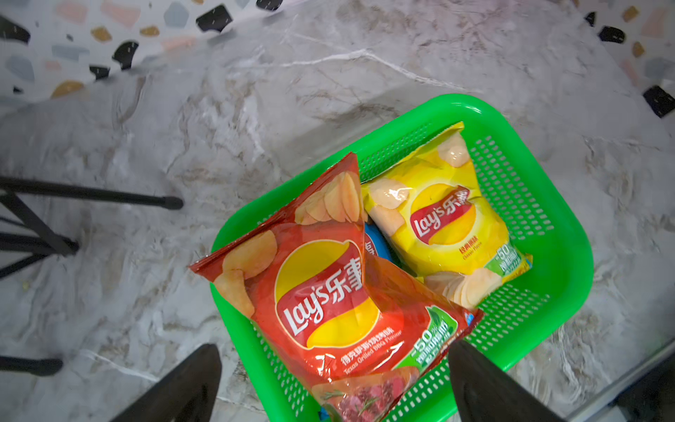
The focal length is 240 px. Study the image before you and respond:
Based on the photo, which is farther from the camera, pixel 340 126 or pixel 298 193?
pixel 340 126

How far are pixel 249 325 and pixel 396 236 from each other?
0.575ft

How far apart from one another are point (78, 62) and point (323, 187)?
453mm

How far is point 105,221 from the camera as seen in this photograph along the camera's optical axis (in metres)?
0.329

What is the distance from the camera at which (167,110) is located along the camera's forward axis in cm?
36.1

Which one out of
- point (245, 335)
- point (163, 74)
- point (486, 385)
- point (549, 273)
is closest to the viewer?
point (486, 385)

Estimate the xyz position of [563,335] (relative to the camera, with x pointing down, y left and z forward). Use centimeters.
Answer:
(15.6, -32.6, 33.4)

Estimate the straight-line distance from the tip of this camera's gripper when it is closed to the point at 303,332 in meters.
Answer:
0.060

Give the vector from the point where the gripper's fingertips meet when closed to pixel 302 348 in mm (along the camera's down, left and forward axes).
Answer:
(27, 20, 54)

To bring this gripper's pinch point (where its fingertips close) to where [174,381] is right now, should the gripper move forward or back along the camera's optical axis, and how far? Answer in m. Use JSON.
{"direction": "back", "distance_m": 0.023}

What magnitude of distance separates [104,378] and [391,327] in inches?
14.79

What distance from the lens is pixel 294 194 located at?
0.248m

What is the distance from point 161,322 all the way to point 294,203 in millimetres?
267

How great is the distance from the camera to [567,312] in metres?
0.247

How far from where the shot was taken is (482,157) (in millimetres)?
302

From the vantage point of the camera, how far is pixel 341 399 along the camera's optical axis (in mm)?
154

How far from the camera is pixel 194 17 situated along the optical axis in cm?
37.6

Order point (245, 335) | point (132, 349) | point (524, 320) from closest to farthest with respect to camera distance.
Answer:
point (245, 335)
point (524, 320)
point (132, 349)

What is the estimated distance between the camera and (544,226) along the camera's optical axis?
0.276 metres

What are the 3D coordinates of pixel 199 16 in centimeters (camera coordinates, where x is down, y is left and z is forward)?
(-30.3, 21.6, 37.8)

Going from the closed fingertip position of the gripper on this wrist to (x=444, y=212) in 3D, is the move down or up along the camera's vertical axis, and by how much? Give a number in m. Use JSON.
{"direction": "up", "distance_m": 0.055}

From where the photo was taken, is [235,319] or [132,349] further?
[132,349]

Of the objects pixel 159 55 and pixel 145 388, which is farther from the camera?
pixel 159 55

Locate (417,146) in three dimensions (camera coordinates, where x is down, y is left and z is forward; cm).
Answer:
(-8.6, -10.8, 30.3)

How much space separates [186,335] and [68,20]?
41.7cm

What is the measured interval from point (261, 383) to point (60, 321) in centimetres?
30.1

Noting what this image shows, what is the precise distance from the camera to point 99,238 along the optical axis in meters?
0.324
